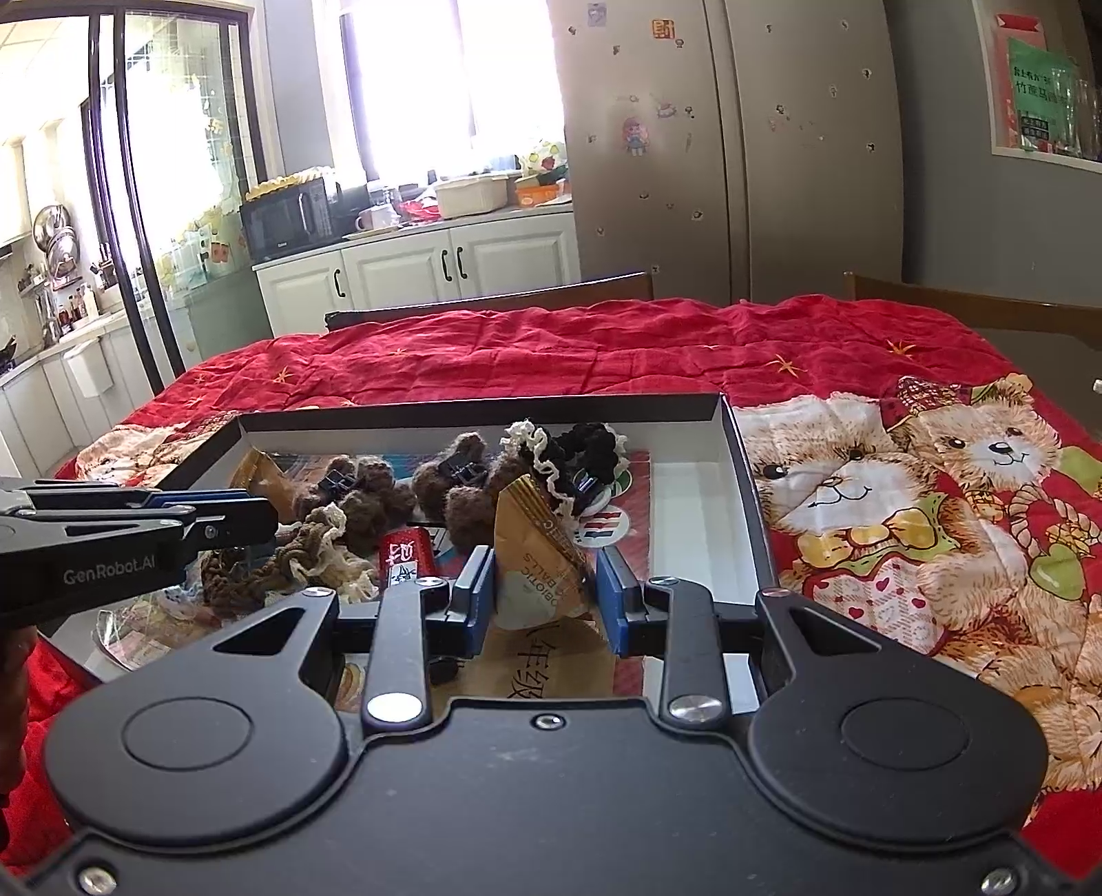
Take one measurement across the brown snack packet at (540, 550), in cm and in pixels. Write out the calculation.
True size ≈ 3.8 cm
Opposite edges: (540, 625), (541, 494)
Size in the image = √((541 - 540)² + (625 - 494)²) = 131 px
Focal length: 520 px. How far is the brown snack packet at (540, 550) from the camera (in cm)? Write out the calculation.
Distance from the camera = focal length · true size / size in the image = 520 · 3.8 / 131 = 15.1 cm
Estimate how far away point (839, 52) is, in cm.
87.5
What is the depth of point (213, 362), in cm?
58.6
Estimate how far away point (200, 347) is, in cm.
169.0
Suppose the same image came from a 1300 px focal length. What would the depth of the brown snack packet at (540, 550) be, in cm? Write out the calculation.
Distance from the camera = focal length · true size / size in the image = 1300 · 3.8 / 131 = 37.7 cm
